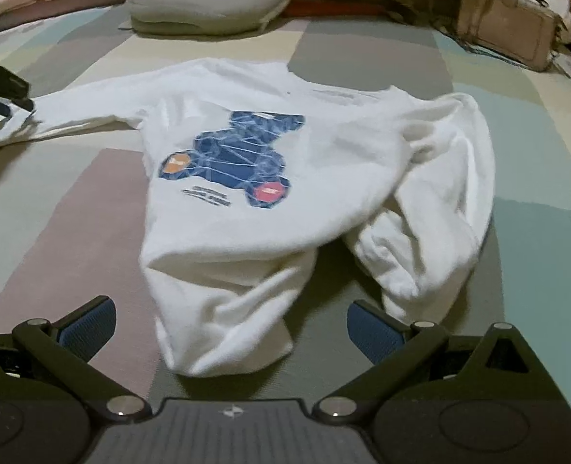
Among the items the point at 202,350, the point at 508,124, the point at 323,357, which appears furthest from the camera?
the point at 508,124

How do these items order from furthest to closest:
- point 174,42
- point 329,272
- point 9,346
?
point 174,42 > point 329,272 > point 9,346

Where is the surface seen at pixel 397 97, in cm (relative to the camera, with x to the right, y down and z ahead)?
(13.8, -15.7, 39.5)

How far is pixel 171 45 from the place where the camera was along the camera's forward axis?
545mm

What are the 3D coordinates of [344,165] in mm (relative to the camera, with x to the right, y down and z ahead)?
(45, -48, 262)

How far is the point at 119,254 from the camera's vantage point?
10.67 inches

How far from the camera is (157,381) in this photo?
0.210 m

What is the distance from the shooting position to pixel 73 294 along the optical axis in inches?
9.66

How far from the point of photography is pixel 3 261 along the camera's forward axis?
0.856 feet

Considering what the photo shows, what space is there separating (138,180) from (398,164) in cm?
23.8

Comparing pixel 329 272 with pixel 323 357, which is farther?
pixel 329 272

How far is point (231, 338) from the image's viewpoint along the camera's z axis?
191mm

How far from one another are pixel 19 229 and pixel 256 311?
10.31 inches

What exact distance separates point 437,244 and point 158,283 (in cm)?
15.8

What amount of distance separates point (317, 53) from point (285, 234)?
0.397 m

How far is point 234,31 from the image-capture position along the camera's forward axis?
0.552 metres

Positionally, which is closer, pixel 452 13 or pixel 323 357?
pixel 323 357

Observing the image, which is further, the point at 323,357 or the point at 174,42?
the point at 174,42

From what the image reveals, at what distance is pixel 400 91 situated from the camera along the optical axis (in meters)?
0.400

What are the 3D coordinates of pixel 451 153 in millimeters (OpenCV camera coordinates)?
(156, -69, 304)

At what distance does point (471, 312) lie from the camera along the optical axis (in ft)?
0.782

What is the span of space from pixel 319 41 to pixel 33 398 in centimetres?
59.6

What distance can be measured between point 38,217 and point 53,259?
0.065 m
